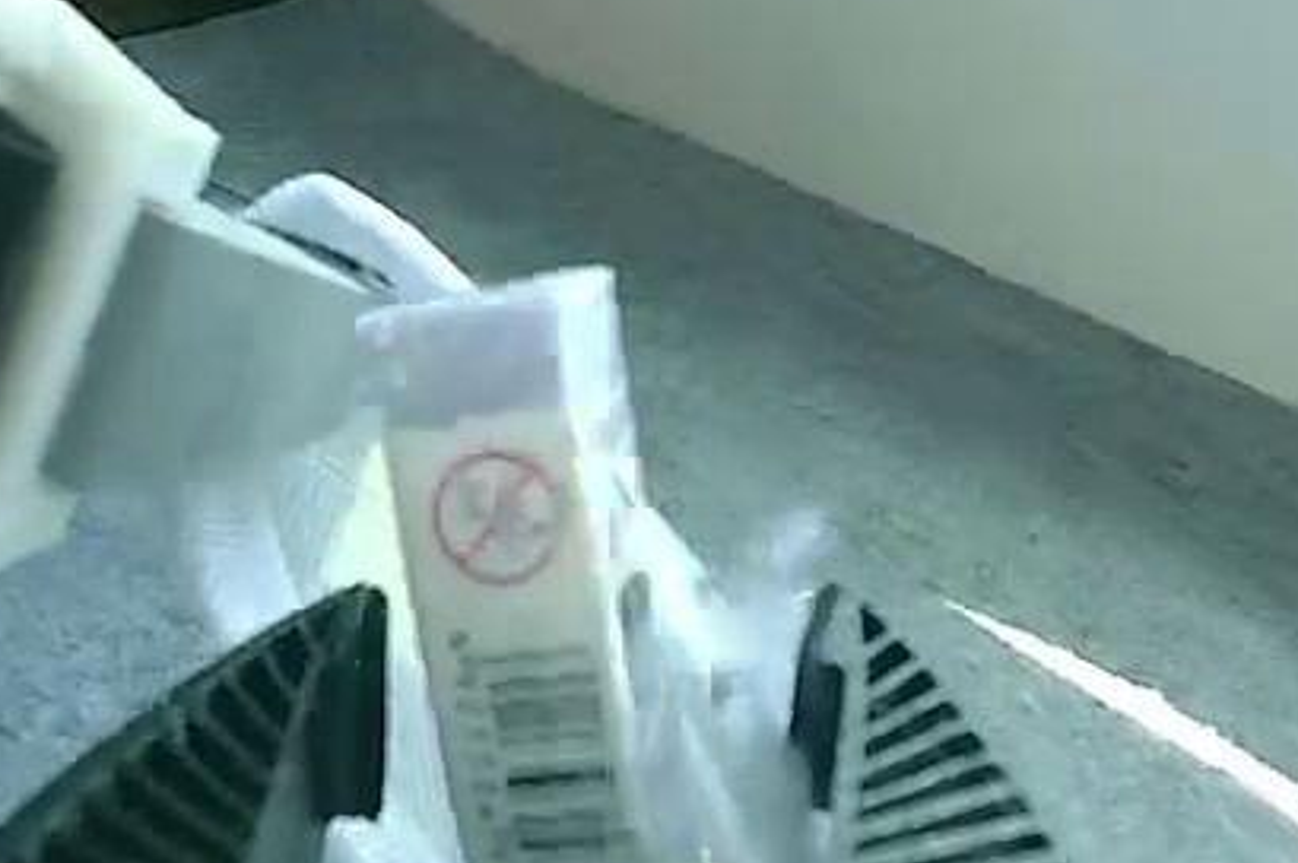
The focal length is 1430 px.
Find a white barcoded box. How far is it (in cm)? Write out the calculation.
Position in the image: (509, 433)
Endpoints: (433, 695), (625, 669)
Apparent size = √((625 - 433)² + (695 - 669)²) = 194 px
Real size ≈ 1.5 cm
Distance from the camera = focal length × real size / apparent size = 1430 × 1.5 / 194 = 11.1 cm
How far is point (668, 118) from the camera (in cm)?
62.8
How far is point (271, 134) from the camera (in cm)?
60.7
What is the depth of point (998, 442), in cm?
44.1
